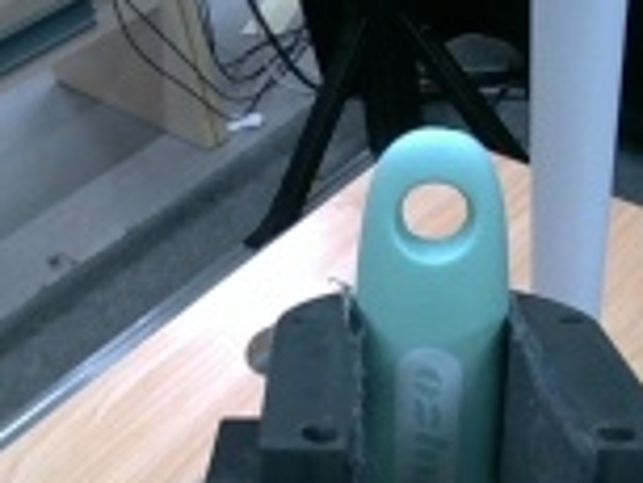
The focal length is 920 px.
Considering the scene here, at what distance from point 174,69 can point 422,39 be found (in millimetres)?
531

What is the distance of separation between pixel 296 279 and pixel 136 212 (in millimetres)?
1216

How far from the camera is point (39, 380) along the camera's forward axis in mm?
1507

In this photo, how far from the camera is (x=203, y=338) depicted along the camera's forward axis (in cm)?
61.6

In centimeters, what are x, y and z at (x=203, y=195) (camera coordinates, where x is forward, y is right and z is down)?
(184.2, -23.3, -8.9)

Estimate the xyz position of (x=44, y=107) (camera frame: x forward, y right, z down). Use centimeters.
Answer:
(219.5, -65.2, -31.3)

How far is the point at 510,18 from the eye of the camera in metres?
1.83

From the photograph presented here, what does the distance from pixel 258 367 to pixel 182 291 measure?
41.68 inches

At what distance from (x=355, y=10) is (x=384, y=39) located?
0.08 metres

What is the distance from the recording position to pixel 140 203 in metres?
1.83

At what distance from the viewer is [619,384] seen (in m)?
0.08

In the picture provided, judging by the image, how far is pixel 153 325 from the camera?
1555mm

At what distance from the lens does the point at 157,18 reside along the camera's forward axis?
5.846 ft

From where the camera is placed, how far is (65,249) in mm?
1746

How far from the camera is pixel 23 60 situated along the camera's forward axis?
1586 millimetres

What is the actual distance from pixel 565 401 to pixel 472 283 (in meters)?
0.02

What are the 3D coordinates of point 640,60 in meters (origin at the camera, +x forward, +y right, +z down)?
(1.565, 0.542, -0.304)

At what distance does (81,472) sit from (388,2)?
1192 mm
